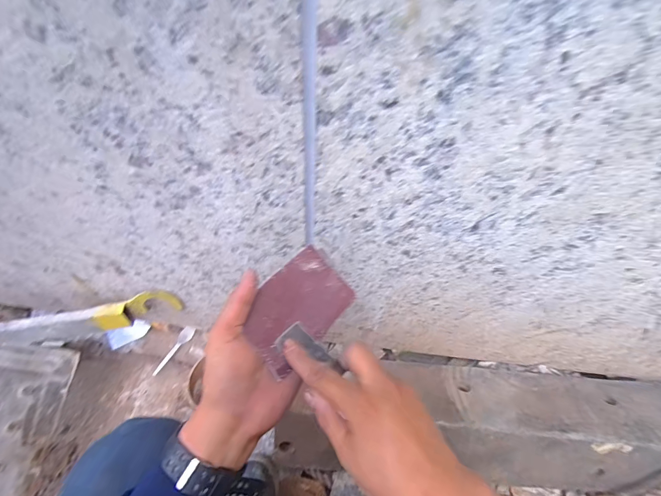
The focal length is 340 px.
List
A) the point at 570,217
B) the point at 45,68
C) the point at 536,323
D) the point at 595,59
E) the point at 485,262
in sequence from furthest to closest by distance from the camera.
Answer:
the point at 536,323 > the point at 485,262 > the point at 570,217 > the point at 45,68 > the point at 595,59

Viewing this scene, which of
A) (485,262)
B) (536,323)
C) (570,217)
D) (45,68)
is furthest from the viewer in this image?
(536,323)

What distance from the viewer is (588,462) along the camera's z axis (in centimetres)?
64.9

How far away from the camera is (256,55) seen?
29.7 centimetres

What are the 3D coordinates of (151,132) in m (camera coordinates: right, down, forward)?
(-0.200, -0.129, 0.375)

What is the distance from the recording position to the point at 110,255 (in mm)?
584

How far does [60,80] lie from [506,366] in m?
0.936

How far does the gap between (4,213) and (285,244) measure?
0.443 m

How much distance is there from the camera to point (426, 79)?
0.985 feet

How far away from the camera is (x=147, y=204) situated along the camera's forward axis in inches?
18.51

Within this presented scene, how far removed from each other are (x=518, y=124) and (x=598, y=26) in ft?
0.287

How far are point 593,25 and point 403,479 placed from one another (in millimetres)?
360

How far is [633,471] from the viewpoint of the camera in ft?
2.134

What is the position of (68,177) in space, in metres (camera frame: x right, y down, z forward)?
(-0.345, -0.093, 0.442)

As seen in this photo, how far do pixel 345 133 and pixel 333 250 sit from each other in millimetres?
202

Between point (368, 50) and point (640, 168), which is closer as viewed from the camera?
point (368, 50)

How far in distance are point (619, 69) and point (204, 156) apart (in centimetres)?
40.6

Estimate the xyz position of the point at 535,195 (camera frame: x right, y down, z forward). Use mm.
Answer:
(237, -61, 389)

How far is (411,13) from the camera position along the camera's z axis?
0.262 meters

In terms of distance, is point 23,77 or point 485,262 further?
point 485,262

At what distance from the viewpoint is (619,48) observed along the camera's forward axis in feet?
0.872

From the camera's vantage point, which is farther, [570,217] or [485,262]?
[485,262]

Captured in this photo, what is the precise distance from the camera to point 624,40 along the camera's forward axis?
26.1cm
